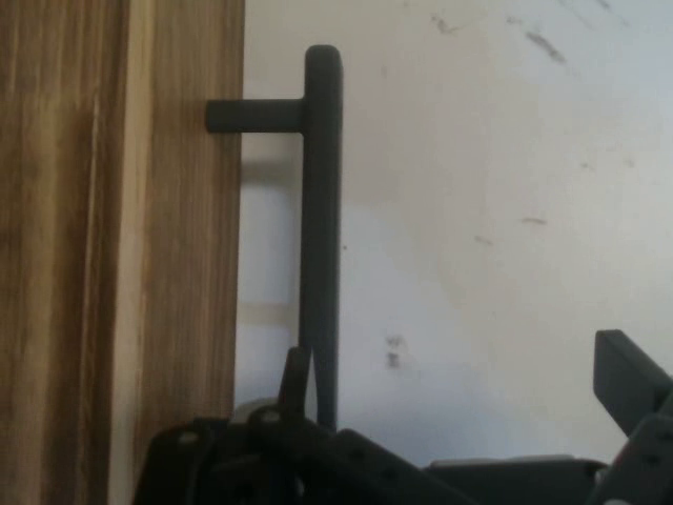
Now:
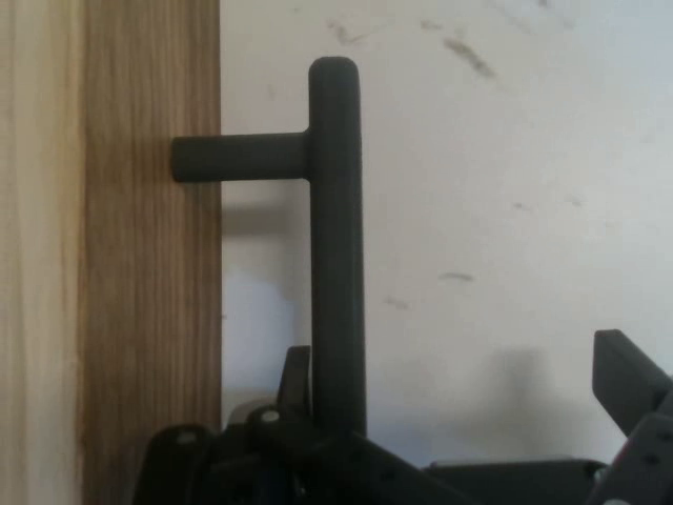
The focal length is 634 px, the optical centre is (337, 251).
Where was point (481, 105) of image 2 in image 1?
[553, 85]
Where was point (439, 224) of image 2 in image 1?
[515, 179]
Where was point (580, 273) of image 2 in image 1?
[628, 221]
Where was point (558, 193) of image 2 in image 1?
[613, 157]
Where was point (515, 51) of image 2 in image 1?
[582, 43]
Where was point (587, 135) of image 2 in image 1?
[638, 111]
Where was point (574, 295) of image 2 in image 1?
[623, 238]
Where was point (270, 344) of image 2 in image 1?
[376, 270]
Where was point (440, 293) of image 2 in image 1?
[513, 233]
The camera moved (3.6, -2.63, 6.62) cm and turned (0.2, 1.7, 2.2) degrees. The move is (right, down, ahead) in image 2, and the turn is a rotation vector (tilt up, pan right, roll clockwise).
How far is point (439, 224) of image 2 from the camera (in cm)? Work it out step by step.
Match in image 1: (515, 179)
Lens distortion: small
With the camera's turn undone = (515, 179) rotated by (-0.2, -1.7, -2.2) degrees = (492, 175)
Disparity in x = 492 − 439 = 53 px
Pixels from centre = 492 − 337 = 155 px
Depth = (focal length × move right − pixels from centre × move ahead) ÷ disparity = (634 × 3.6 − 155 × 6.62) ÷ 53 = (2282.4 − 1026.1) ÷ 53 = 1256.3 ÷ 53 = 23.7 cm
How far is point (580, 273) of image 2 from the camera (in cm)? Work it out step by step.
Match in image 1: (628, 221)
Lens distortion: small
With the camera's turn undone = (628, 221) rotated by (-0.2, -1.7, -2.2) degrees = (604, 213)
Disparity in y = 213 − 273 = -60 px
Pixels from centre = 213 − 251 = -38 px
Depth = (focal length × move down − pixels from centre × move ahead) ÷ disparity = (634 × (-2.63) − (-38) × 6.62) ÷ (-60) = (-1667.42 − (-251.56)) ÷ (-60) = -1415.86 ÷ (-60) = 23.6 cm
